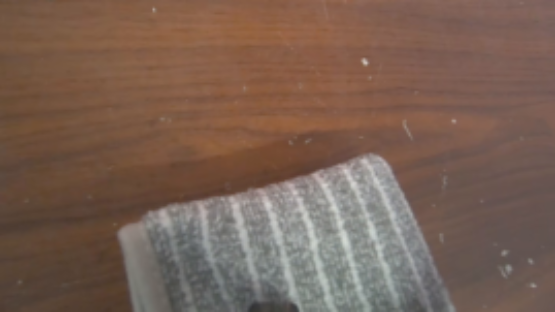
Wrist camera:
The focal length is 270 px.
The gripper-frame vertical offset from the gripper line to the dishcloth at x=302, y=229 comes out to 15 mm up.
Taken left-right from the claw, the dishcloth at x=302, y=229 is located 12 mm right.
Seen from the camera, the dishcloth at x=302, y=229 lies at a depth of 104 mm.
